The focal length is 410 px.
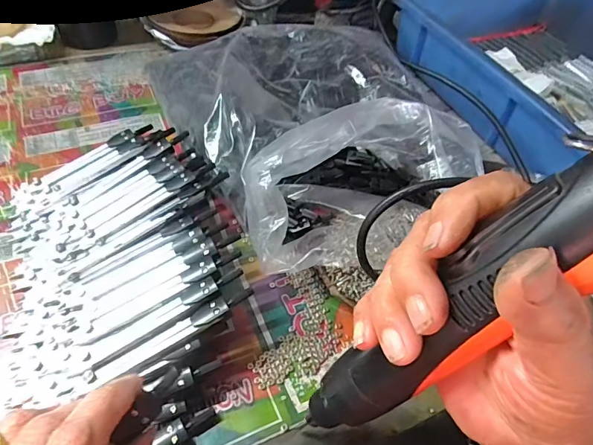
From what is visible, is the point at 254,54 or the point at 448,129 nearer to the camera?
the point at 448,129

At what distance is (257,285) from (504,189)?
0.667 feet

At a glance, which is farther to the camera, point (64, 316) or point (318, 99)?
point (318, 99)

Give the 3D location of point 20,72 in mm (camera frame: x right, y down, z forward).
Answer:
(-302, -164, 454)

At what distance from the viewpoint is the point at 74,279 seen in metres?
0.276

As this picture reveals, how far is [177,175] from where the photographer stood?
1.054 feet

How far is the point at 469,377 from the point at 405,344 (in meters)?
0.042

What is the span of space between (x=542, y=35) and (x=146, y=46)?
57.1cm

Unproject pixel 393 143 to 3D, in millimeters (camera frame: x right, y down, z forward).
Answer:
(88, -71, 374)

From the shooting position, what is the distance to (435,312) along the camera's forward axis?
0.486 feet

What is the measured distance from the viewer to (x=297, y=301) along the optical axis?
12.14 inches

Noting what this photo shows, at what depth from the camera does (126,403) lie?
0.172 metres

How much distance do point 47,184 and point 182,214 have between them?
129 mm

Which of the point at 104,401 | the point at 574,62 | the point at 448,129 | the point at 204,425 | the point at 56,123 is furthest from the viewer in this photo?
the point at 574,62

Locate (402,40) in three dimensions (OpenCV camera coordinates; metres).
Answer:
(0.134, -0.231, 0.526)

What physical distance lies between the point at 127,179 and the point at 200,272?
0.116 meters

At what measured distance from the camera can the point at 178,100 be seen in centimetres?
38.5

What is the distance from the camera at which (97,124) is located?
41.3 centimetres

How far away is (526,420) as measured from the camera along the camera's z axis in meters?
0.148

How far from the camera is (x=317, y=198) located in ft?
1.148

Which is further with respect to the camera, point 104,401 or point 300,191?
point 300,191

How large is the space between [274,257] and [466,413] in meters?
0.165

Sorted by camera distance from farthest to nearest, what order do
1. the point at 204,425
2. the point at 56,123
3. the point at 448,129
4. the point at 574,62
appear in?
the point at 574,62 → the point at 56,123 → the point at 448,129 → the point at 204,425
